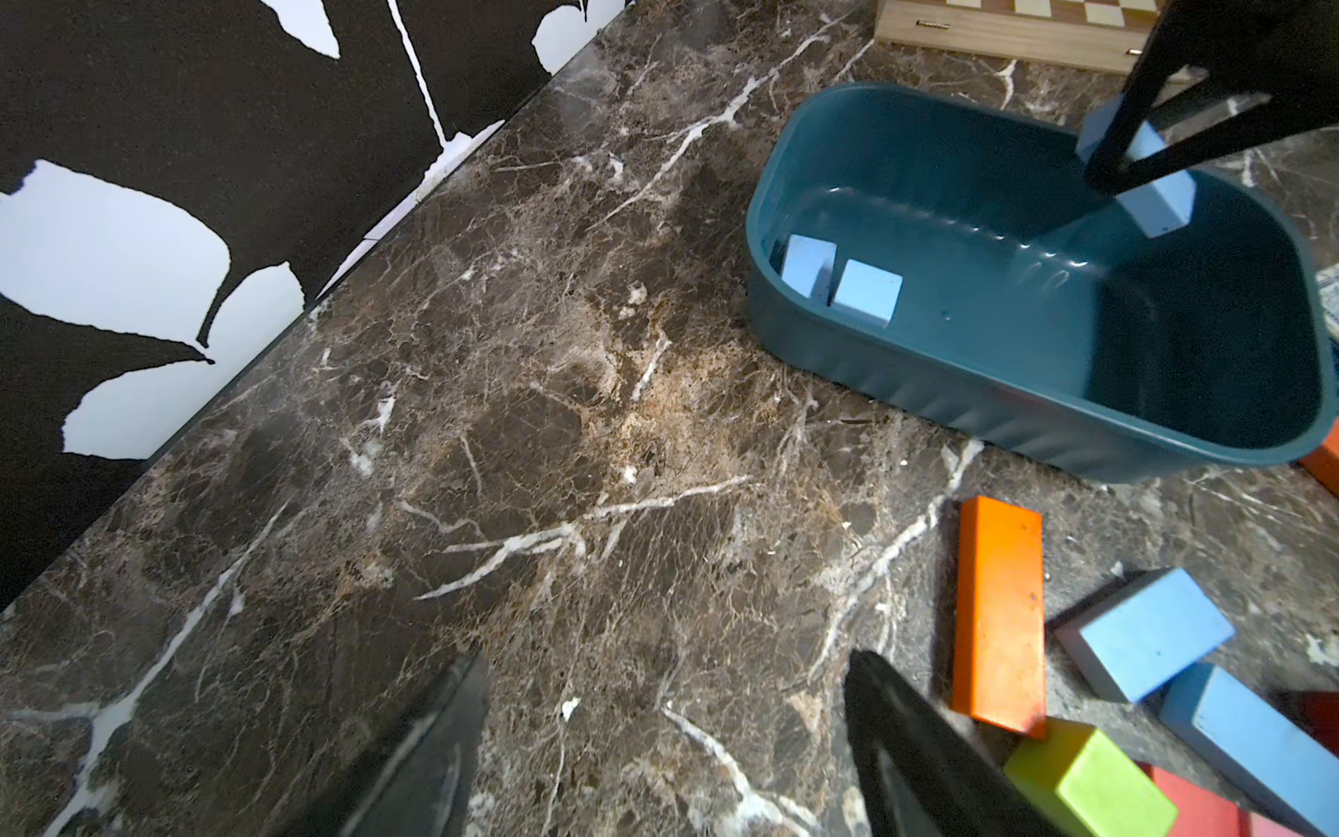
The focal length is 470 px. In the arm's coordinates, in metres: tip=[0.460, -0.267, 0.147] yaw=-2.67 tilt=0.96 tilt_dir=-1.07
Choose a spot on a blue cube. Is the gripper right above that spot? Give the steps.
Blue cube: pixel (867, 289)
Spot straight below the gripper: (671, 671)
Error right in the image: about 0.107 m
Error up in the image: about 0.169 m
Image right, in the arm's axes = (cos(yaw), sin(yaw)) = (cos(-2.67), sin(-2.67)) = (-0.891, -0.454)
Image up, in the arm's axes = (-sin(yaw), cos(yaw)) = (0.454, -0.891)
Move = error right * image right + error up * image up = 0.107 * (-0.891, -0.454) + 0.169 * (0.454, -0.891) = (-0.019, -0.199) m
Goal = tip + move = (0.460, -0.267) + (-0.019, -0.199) = (0.441, -0.466) m
Length of the move = sqrt((-0.019)^2 + (-0.199)^2) = 0.200 m
Lined up (within 0.02 m)? 0.200 >= 0.02, so no
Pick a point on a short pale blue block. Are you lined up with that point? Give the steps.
Short pale blue block: pixel (806, 268)
Spot straight below the gripper: (671, 671)
Error right in the image: about 0.082 m
Error up in the image: about 0.195 m
Image right, in the arm's axes = (cos(yaw), sin(yaw)) = (cos(-2.67), sin(-2.67)) = (-0.891, -0.454)
Image up, in the arm's axes = (-sin(yaw), cos(yaw)) = (0.454, -0.891)
Move = error right * image right + error up * image up = 0.082 * (-0.891, -0.454) + 0.195 * (0.454, -0.891) = (0.015, -0.211) m
Goal = tip + move = (0.460, -0.267) + (0.015, -0.211) = (0.475, -0.478) m
Length of the move = sqrt(0.015^2 + (-0.211)^2) = 0.212 m
Lined up (within 0.02 m)? 0.212 >= 0.02, so no
